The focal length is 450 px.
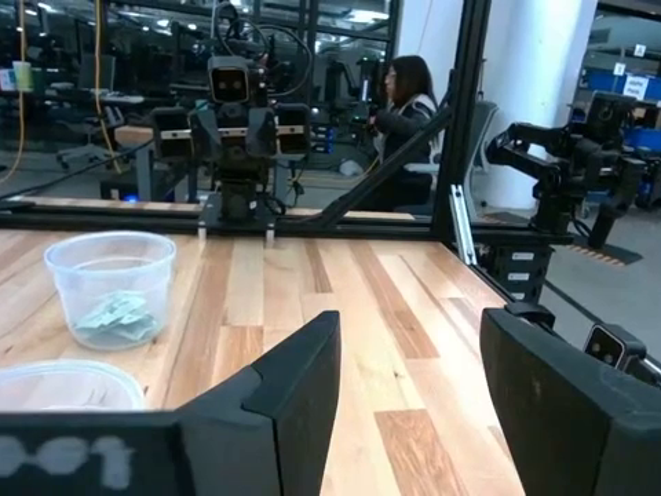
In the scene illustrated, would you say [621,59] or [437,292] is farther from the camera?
[621,59]

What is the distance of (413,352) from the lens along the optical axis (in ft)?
1.493

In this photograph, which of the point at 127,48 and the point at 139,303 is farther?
the point at 127,48

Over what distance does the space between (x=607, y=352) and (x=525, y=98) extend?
3.803 metres

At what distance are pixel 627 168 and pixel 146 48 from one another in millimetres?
3858

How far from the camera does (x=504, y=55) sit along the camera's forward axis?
360.1cm

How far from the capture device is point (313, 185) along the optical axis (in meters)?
3.560

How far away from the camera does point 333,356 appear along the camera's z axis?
91 mm

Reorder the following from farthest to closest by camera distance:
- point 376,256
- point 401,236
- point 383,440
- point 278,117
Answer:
point 401,236
point 376,256
point 278,117
point 383,440

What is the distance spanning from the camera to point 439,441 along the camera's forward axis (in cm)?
33.6

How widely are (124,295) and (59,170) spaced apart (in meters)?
4.019

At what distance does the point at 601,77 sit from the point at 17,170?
198.22 inches

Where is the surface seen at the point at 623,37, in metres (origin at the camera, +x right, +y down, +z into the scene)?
(2.678, -1.928, 3.818)

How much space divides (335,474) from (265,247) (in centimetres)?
45.6

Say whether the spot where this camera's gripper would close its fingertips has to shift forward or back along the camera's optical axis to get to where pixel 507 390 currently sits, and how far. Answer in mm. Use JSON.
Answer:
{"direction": "back", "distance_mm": 22}

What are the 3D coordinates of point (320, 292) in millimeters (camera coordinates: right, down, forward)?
(-12, 58, 576)

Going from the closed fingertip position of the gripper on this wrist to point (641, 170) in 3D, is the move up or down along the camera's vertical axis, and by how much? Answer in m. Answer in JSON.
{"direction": "up", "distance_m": 0.143}

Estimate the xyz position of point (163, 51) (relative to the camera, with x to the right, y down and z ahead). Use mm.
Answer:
(-1316, -1556, 3674)

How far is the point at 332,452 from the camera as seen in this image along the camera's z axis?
322mm

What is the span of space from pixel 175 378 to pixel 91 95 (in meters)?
4.011

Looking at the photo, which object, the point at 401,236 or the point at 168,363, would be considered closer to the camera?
the point at 168,363

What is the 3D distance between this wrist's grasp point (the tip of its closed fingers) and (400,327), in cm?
40.8

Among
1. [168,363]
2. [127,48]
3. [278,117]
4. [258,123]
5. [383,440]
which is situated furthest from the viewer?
[127,48]

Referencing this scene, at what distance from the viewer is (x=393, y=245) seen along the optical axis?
77.6cm

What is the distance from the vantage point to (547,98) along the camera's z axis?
3608 millimetres

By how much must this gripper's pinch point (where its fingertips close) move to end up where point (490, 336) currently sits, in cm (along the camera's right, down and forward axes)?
(1.4, -0.1, -1.3)

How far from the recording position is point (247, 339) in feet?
1.513
